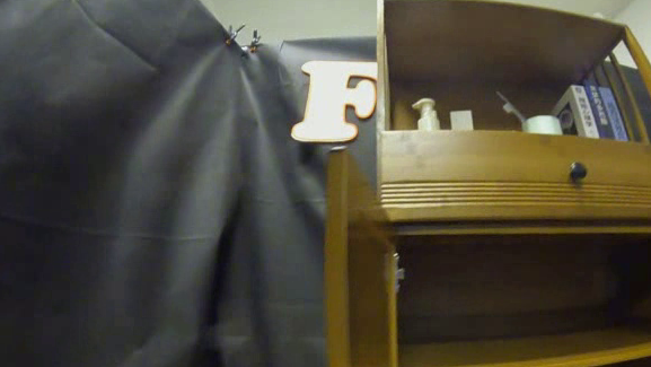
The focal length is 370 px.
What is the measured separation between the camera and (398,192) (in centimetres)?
44.9

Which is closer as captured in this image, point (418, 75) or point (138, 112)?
point (138, 112)

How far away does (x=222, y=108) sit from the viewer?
2.809ft

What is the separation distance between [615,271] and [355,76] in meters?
0.867

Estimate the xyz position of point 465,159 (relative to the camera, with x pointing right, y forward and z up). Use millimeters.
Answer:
(181, 452, 41)

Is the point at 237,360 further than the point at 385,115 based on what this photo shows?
Yes

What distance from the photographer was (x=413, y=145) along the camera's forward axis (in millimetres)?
475

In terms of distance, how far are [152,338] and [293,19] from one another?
1.114 metres

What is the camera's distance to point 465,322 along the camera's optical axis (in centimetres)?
66.3

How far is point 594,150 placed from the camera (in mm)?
421

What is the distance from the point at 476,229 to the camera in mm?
420

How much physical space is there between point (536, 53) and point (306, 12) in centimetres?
76.0

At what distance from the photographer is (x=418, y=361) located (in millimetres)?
447

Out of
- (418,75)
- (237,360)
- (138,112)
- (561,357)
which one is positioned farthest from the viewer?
(418,75)

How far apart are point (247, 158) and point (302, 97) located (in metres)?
0.241

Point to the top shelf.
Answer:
(502,28)

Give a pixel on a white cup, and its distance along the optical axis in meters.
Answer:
(543,123), 0.585 meters

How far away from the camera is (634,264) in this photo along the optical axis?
1.736 feet

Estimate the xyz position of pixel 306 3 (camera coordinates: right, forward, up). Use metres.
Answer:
(-0.100, 1.143, 0.732)

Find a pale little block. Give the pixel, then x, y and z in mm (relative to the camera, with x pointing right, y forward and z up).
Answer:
(462, 120), at (287, 741, 167)
